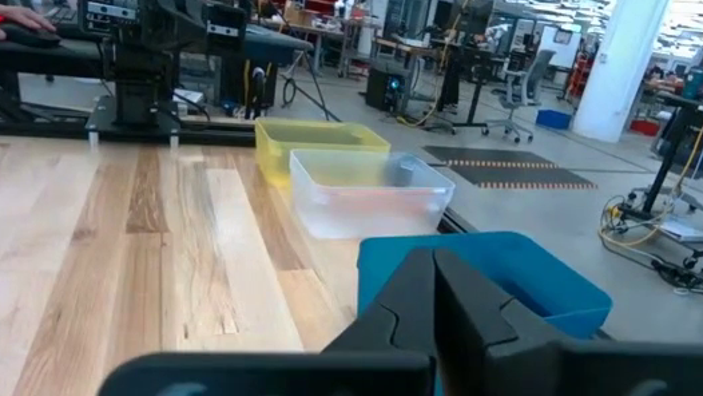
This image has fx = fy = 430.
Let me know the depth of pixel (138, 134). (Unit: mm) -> around 663 mm
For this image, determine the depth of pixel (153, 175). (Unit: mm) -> around 576 mm
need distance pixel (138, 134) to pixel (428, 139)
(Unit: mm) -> around 3912 mm
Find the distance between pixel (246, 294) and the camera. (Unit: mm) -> around 387 mm
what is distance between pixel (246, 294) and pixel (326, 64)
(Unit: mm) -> around 5124 mm
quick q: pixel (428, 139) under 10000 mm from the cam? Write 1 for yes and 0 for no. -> 1
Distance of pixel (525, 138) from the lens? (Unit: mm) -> around 5096 mm
